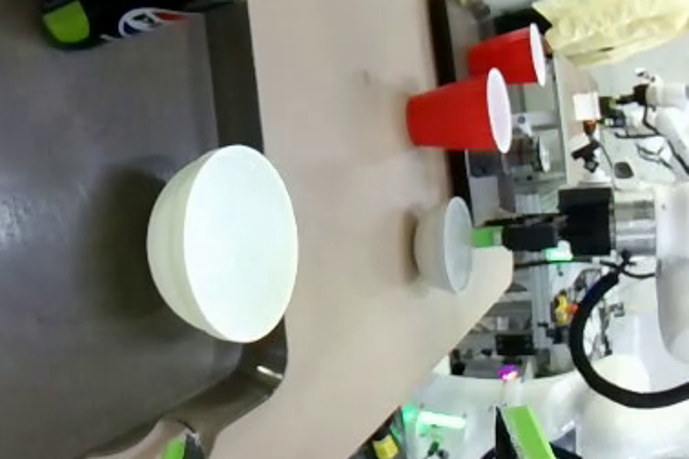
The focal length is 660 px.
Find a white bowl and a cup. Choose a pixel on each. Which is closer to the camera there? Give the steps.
White bowl: at (223, 230), depth: about 36.9 cm
Cup: at (465, 115), depth: about 69.5 cm
Compare the depths: 36.9 < 69.5
Answer: white bowl
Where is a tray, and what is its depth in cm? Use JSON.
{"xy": [13, 161], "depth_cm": 31.1}
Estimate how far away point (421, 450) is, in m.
1.07
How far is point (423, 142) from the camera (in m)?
0.77
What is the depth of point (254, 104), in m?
0.45
